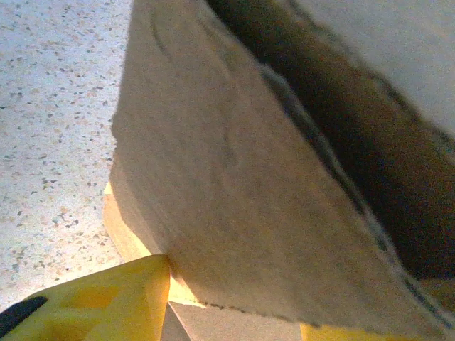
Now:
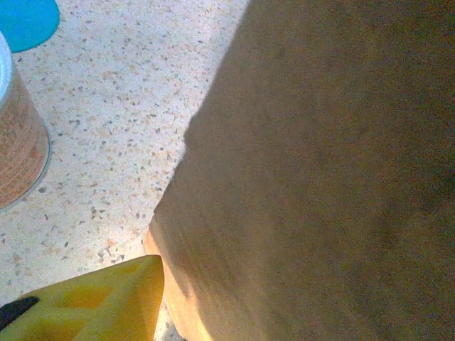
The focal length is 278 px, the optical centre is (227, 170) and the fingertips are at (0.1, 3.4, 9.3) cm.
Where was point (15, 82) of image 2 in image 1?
out of view
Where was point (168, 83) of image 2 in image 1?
[113, 55]
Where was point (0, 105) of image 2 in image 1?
out of view
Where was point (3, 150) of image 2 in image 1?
out of view
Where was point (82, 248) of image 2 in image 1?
[36, 216]
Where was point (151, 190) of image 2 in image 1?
[101, 160]
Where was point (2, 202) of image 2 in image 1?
out of view
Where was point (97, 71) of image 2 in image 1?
[36, 41]
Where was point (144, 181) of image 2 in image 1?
[94, 152]
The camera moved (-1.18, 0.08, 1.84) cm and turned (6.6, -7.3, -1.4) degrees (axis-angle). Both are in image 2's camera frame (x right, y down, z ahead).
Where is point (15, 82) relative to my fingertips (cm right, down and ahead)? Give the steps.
Same point in image 1: out of view, so can't triangulate
Depth ≈ 10.3 cm
Right of the camera ≈ -8.0 cm
Down from the camera ≈ -3.3 cm
Offset = (right, down, depth) − fingertips = (-8.0, -3.3, 10.3) − (0.1, 3.4, 9.3) = (-8.1, -6.7, 1.0) cm
Between the fingers? no
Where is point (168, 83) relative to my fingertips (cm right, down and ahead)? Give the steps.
Same point in image 1: (113, 55)
Lens distortion: small
Without the rotation = (113, 55) rotated by (-6.6, 7.3, 1.4) degrees = (158, 93)
Parallax in x = 158 − 168 = -10 px
Pixels from centre = 158 − 227 = -69 px
Depth = (focal length × move right − pixels from centre × move ahead) / parallax = (278 × (-1.18) − (-69) × 1.84) / (-10) = (-328.04 − (-126.96)) / (-10) = -201.08 / (-10) = 20.1 cm
Right of the camera = (x − centre x) × depth / focal length = (168 − 227) × 20.1 / 278 = -4.3 cm
Down from the camera = (y − centre y) × depth / focal length = (83 − 170) × 20.1 / 278 = -6.3 cm
Offset = (right, down, depth) − fingertips = (-4.3, -6.3, 20.1) − (0.1, 3.4, 9.3) = (-4.4, -9.7, 10.8) cm
Between the fingers? no
